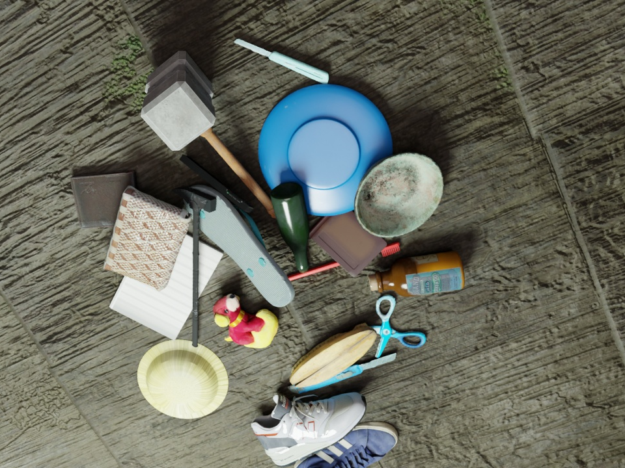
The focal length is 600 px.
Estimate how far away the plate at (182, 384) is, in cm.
118.6
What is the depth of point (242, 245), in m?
1.002
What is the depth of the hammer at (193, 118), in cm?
98.1
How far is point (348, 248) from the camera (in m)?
1.042
